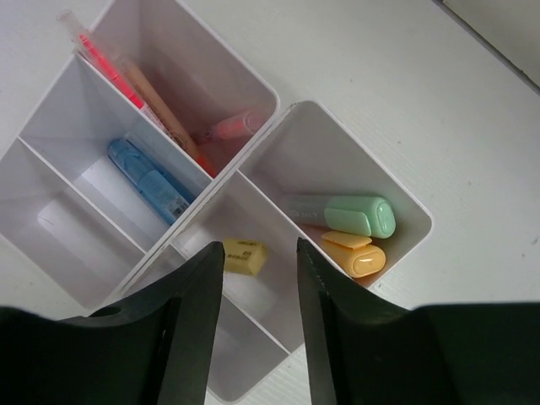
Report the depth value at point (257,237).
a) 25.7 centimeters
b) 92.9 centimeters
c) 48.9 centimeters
a
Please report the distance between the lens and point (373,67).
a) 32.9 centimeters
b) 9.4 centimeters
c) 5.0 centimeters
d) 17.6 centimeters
a
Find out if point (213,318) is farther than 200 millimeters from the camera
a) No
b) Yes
a
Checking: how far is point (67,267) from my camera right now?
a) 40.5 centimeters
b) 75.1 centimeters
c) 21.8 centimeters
c
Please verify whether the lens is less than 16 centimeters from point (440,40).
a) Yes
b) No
b
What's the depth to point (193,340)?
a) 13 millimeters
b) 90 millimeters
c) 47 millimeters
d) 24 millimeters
b
